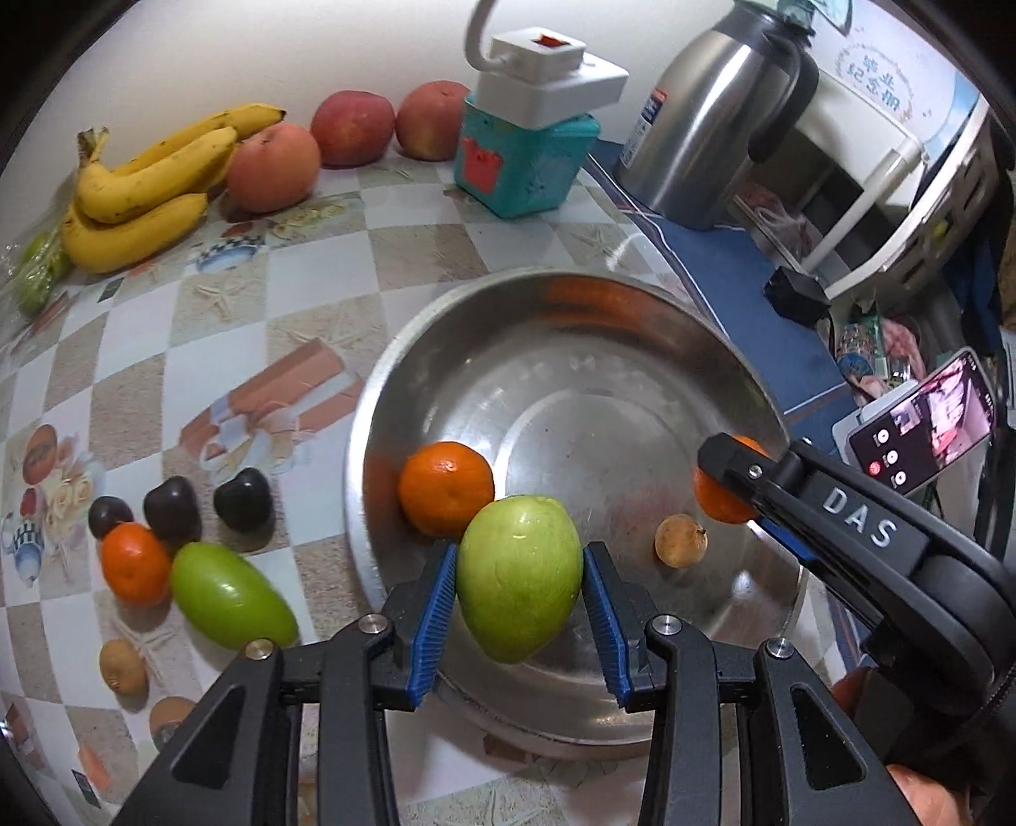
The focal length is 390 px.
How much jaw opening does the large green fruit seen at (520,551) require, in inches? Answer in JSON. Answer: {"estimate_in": 1.4}
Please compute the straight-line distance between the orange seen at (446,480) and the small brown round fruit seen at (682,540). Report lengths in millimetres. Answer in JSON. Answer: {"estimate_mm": 105}
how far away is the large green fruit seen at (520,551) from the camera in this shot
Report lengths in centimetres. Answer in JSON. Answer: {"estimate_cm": 10.0}
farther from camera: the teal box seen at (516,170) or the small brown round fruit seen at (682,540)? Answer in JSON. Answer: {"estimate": "teal box"}
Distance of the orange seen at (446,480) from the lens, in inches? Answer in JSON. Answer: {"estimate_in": 5.3}
